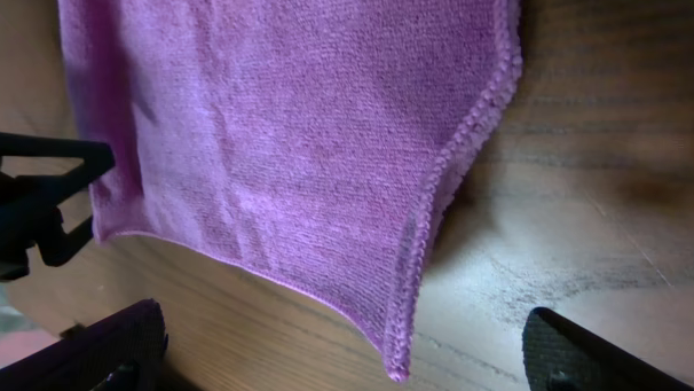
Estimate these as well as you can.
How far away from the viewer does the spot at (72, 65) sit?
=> Estimated at 242 millimeters.
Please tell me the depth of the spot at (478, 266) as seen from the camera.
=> Estimated at 143 millimeters.
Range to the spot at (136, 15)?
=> 213 millimeters or so.
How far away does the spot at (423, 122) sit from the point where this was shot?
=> Around 137 millimeters.
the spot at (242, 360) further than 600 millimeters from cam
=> No.
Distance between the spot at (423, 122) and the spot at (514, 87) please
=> Roughly 34 millimeters.
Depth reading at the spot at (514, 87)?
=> 113 millimeters or so.
